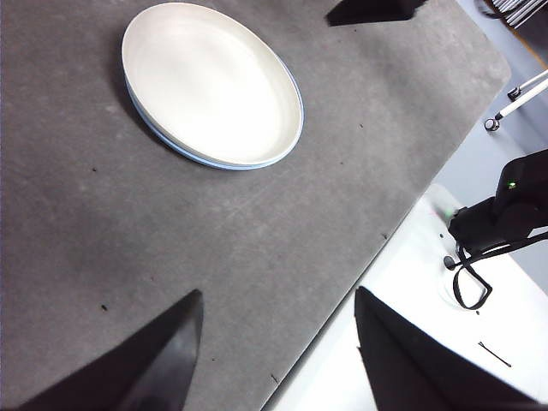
### How far must you still advance to be level with the round matte cream white plate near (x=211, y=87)? Reply in plain English.
0.357 m or so.

### How far left/right must the TCP travel to sit in line with the round matte cream white plate? Reply in plain English.
It comes to 0.079 m to the left.

### How far up or down in the gripper frame must the TCP shift to be aligned with the round matte cream white plate? Reply in plain English.
Offset is 0.042 m up.

